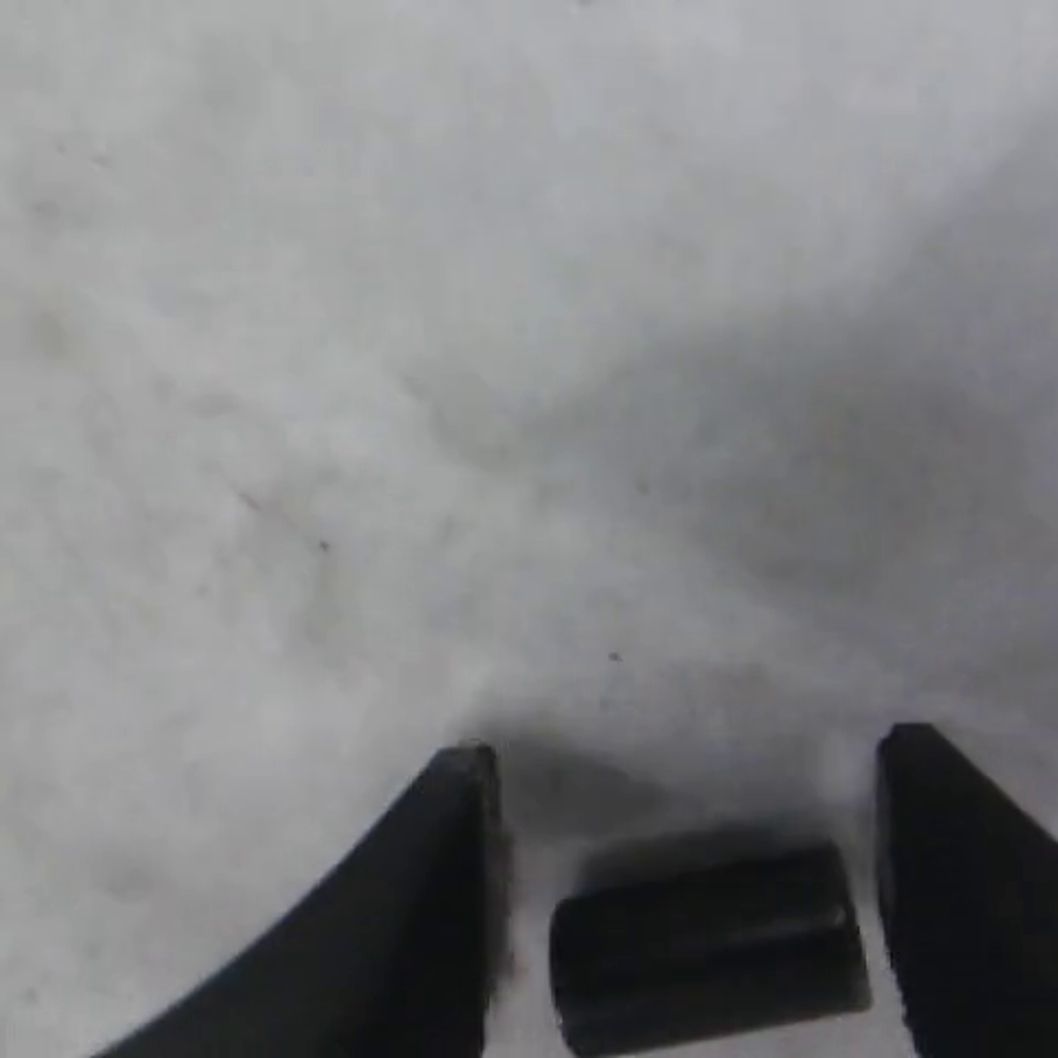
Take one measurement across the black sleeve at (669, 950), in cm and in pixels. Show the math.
Real span ~ 3.5 cm
Edges: (551, 973), (854, 916)
Span in pixels = sqrt((854 - 551)**2 + (973 - 916)**2) = 308 px
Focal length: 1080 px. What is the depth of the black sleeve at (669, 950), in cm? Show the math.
Depth = focal length * real span / span in pixels = 1080 * 3.5 / 308 = 12.3 cm
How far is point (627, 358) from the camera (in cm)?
9.5
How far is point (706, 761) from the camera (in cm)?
12.2
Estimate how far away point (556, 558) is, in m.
0.106
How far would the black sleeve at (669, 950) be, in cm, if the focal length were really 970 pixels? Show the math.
Depth = focal length * real span / span in pixels = 970 * 3.5 / 308 = 11.0 cm
